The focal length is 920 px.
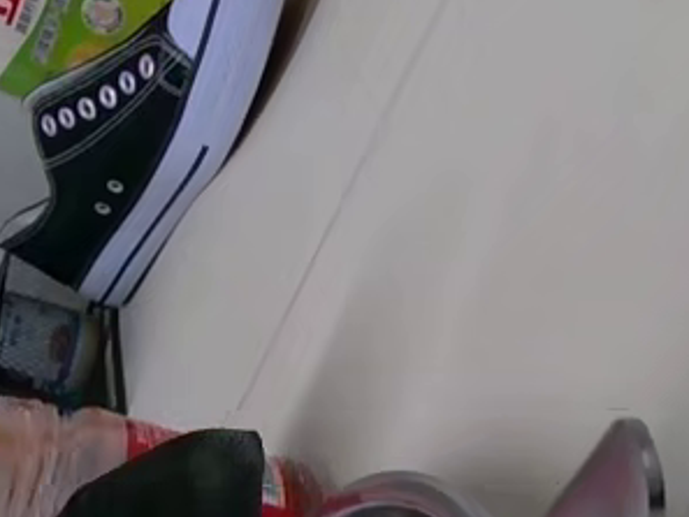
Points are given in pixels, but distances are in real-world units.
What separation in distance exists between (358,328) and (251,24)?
21.1cm

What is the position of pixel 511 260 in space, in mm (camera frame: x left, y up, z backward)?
(-37, 0, -203)

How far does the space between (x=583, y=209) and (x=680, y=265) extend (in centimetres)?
3.7

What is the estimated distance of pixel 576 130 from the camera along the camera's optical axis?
0.200 meters

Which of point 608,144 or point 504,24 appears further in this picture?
point 504,24

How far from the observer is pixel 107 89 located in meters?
0.489

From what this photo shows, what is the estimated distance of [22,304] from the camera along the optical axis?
582 millimetres

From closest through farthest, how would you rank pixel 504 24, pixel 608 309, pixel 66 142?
pixel 608 309 < pixel 504 24 < pixel 66 142

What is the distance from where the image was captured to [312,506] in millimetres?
241

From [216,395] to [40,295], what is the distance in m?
0.297

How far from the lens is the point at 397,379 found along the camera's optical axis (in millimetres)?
232

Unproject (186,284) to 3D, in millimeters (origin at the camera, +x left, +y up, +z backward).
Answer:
(77, -14, -474)

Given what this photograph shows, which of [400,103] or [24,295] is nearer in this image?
[400,103]

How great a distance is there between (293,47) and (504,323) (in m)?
0.288

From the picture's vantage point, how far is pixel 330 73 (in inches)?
15.21

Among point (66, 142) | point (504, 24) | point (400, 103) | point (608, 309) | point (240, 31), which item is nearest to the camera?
point (608, 309)

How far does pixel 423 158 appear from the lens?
271 millimetres

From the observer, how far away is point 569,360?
0.556ft

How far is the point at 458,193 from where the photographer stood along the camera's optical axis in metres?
0.242

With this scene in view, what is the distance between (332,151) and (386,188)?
0.212 ft

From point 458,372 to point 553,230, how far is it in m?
0.039

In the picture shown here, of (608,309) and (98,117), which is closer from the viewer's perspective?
(608,309)

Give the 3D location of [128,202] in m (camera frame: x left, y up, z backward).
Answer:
(0.114, 0.029, -0.522)
